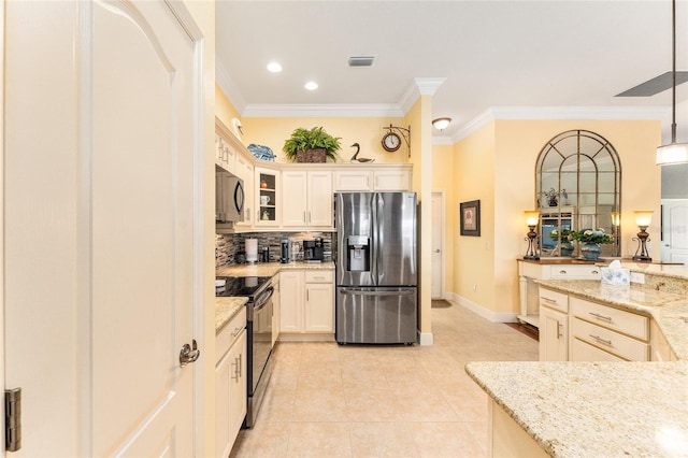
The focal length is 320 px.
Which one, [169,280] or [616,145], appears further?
[616,145]

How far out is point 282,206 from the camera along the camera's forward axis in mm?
4055

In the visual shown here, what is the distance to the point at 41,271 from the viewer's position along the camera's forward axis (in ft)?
1.79

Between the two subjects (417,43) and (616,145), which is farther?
(616,145)

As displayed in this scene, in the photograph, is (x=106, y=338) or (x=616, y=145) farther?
(x=616, y=145)

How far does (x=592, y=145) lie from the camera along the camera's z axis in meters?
4.51

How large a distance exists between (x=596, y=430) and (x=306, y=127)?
4.21 meters

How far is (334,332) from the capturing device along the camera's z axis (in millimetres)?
3730

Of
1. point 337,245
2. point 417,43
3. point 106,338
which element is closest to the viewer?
point 106,338

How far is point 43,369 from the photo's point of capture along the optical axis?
538 mm

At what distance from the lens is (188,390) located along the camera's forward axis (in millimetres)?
1076

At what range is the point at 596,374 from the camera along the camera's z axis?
3.20 ft

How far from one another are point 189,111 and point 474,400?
2.74 m

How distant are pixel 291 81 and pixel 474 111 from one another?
2660 millimetres

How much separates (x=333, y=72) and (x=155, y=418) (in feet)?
11.0

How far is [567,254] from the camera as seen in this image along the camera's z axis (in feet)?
14.5

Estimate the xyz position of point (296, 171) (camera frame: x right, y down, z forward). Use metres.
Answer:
(-0.61, -0.73, 4.04)

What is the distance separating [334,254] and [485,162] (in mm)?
2686

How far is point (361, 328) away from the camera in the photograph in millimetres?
3629

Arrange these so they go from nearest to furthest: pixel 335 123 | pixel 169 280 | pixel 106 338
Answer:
pixel 106 338 < pixel 169 280 < pixel 335 123

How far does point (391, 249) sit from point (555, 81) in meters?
2.71

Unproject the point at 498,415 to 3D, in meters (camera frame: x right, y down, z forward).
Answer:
(0.47, 0.57, 0.97)

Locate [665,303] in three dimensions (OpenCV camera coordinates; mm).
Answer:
(1821, 423, 1792)
